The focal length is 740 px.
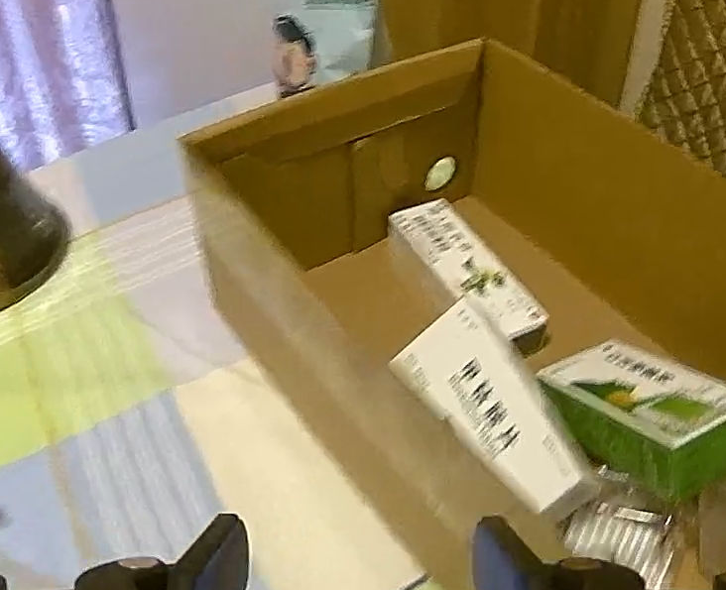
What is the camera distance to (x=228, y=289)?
404 millimetres

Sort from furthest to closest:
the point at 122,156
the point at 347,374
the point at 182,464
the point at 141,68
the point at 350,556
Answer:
the point at 141,68, the point at 122,156, the point at 182,464, the point at 350,556, the point at 347,374

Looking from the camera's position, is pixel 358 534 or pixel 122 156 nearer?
pixel 358 534

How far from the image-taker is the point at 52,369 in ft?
1.384

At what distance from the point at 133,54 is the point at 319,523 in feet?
3.777

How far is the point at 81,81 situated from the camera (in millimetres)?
1358

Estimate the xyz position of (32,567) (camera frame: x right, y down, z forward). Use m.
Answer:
(-0.167, 0.134, 0.327)

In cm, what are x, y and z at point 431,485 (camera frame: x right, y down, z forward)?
(2.6, 7.1, 27.1)

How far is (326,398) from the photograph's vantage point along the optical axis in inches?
13.14

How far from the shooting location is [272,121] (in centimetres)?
39.0

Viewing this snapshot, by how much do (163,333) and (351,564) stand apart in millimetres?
191

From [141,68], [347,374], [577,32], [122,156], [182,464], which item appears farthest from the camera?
[141,68]

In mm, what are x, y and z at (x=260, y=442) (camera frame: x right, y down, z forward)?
(-55, 78, 387)

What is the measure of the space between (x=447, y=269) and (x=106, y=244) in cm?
24.1

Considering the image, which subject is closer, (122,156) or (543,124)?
(543,124)

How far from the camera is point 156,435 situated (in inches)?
15.29

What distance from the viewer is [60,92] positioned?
1354mm

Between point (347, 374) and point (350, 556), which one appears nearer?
point (347, 374)

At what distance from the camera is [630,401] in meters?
0.327

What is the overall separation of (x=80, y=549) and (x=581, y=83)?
33.26 inches

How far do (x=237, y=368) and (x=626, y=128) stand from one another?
25.9 centimetres

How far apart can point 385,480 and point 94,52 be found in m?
1.275

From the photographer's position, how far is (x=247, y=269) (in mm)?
355
